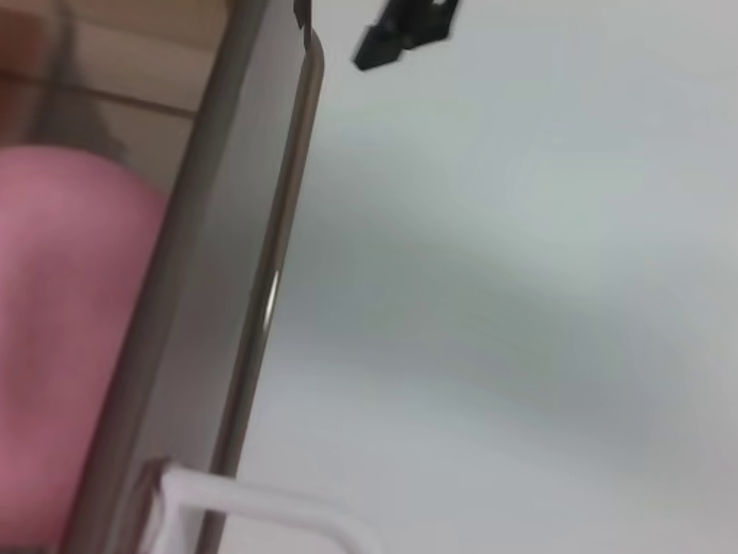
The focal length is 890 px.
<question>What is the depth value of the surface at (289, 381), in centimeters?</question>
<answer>38.3 cm</answer>
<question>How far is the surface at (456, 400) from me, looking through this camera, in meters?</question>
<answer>0.388 m</answer>
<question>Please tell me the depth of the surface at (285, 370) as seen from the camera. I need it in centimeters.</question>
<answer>38.4 cm</answer>
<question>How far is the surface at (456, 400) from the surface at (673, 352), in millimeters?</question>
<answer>100 mm</answer>
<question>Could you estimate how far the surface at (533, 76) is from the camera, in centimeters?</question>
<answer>41.5 cm</answer>
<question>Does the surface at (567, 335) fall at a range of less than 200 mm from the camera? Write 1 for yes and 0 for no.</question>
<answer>0</answer>
